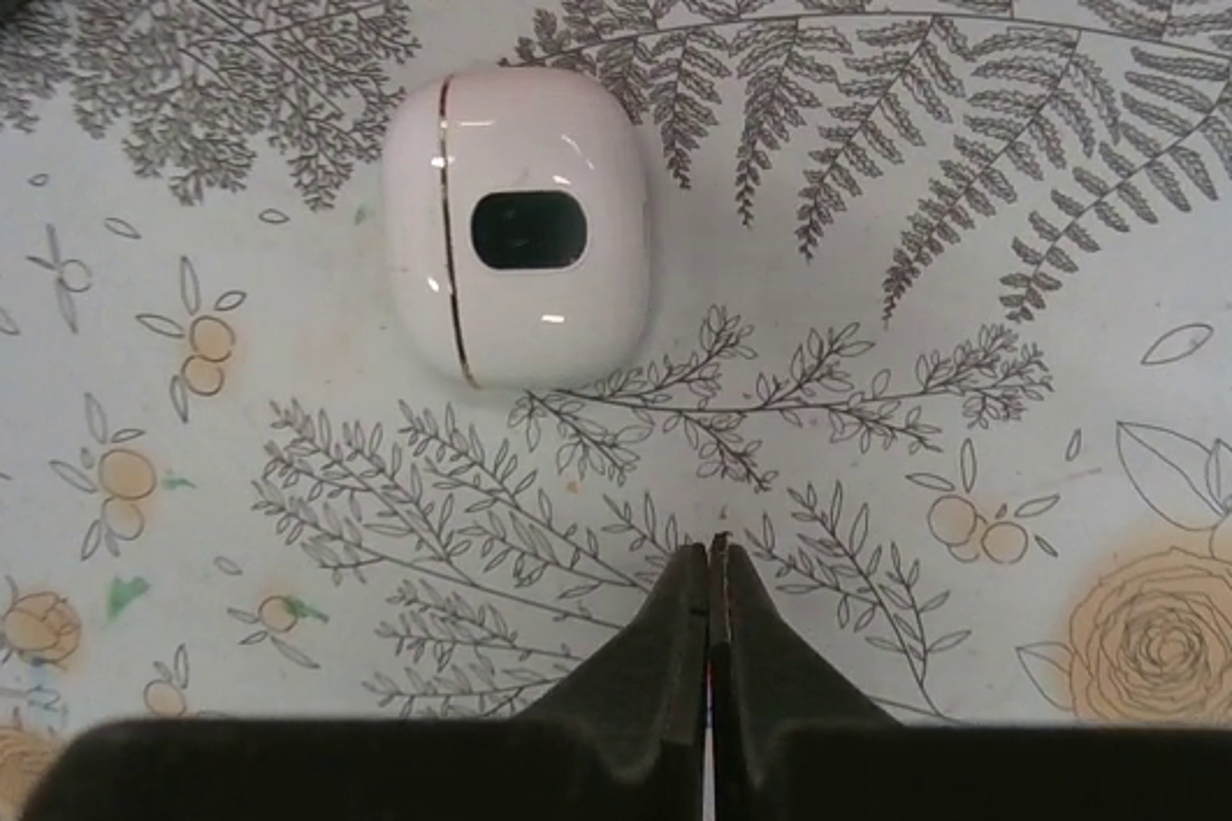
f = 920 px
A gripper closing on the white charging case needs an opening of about 0.042 m.
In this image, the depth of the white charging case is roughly 0.144 m.
